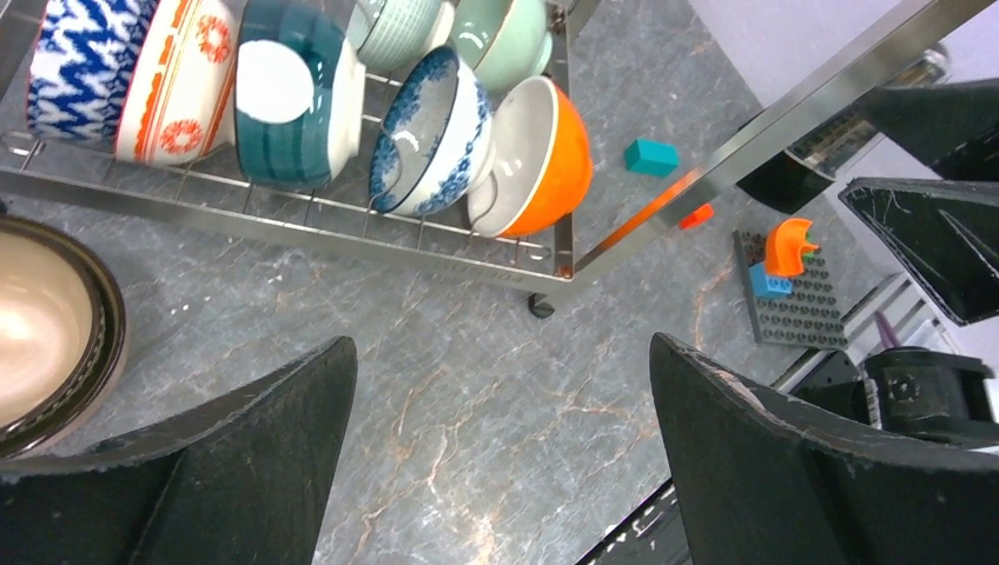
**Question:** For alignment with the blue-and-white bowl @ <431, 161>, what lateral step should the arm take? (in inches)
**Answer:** left 1.6 in

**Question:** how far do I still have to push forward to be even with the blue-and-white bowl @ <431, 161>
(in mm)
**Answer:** ~163 mm

